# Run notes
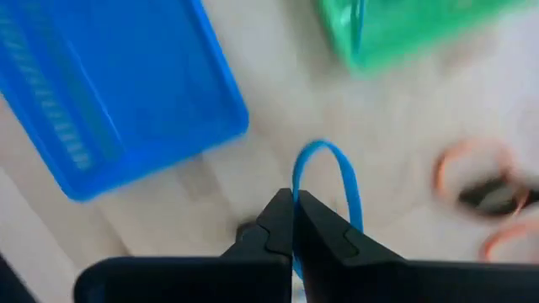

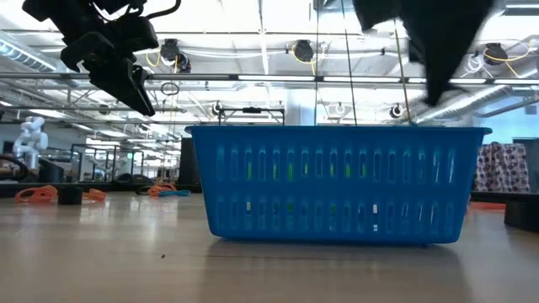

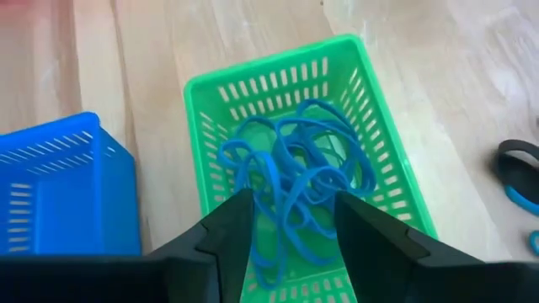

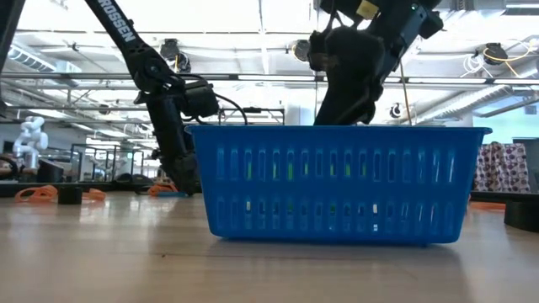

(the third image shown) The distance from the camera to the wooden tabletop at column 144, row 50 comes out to 25.5 centimeters.
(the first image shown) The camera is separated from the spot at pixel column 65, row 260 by 22.1 centimeters.
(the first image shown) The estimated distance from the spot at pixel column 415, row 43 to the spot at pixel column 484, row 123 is 8.5 centimeters.
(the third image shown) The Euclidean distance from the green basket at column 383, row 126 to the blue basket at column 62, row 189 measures 25.1 centimeters.
